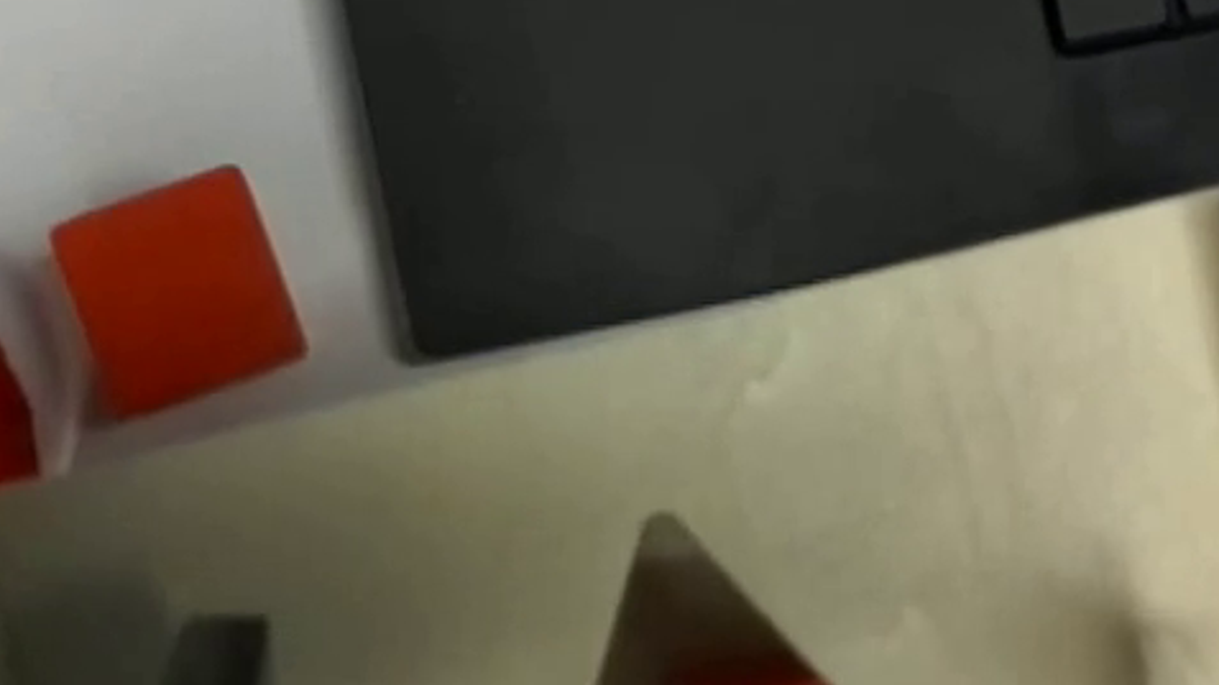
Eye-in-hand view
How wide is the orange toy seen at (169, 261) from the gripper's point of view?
0.030 metres
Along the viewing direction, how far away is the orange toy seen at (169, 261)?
0.271 metres
